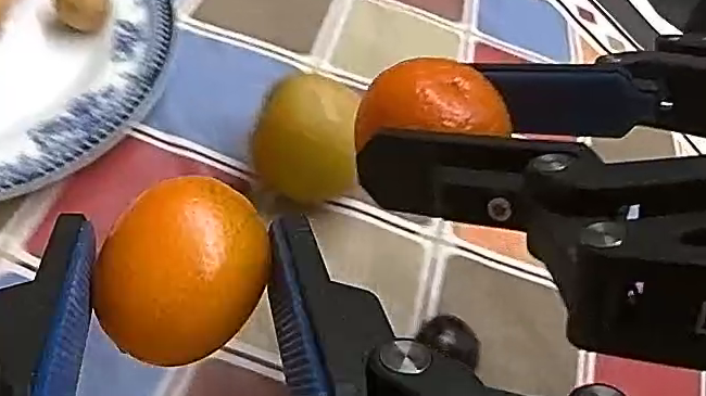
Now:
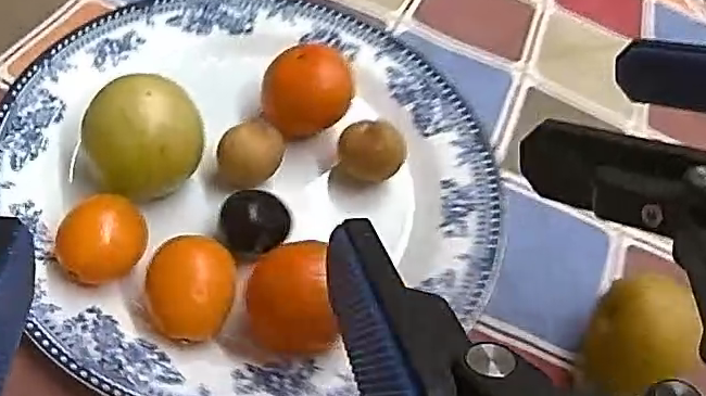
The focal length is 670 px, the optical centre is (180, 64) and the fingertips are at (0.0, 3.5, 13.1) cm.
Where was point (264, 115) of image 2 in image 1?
out of view
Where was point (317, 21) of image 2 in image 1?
out of view
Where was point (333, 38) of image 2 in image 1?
out of view
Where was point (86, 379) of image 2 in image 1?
out of view
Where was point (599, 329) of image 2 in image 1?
[262, 129]
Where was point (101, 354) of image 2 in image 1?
out of view
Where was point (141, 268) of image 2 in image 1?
out of view
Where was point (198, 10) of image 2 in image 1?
out of view
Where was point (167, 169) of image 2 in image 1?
out of view
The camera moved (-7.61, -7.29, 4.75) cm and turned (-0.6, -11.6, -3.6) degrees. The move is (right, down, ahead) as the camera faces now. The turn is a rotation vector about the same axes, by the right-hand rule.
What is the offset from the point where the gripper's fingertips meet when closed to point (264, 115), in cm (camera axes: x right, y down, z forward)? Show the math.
Same point in image 1: out of view, so can't triangulate
Depth by eye: about 29.7 cm
Right of the camera = (x - centre x) * depth / focal length = (264 - 180) * 29.7 / 670 = 3.7 cm
Down from the camera = (y - centre y) * depth / focal length = (115 - 64) * 29.7 / 670 = 2.3 cm
From the fingertips = (right, down, depth) - fingertips = (3.7, 2.3, 29.7) - (0.0, 3.5, 13.1) = (3.7, -1.2, 16.6) cm
Between the fingers? no
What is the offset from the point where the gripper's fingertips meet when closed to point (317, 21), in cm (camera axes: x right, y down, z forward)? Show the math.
Same point in image 1: out of view, so can't triangulate
Depth by eye: about 33.4 cm
Right of the camera = (x - centre x) * depth / focal length = (317 - 180) * 33.4 / 670 = 6.8 cm
Down from the camera = (y - centre y) * depth / focal length = (21 - 64) * 33.4 / 670 = -2.1 cm
From the fingertips = (right, down, depth) - fingertips = (6.8, -2.1, 33.4) - (0.0, 3.5, 13.1) = (6.8, -5.6, 20.3) cm
Between the fingers? no
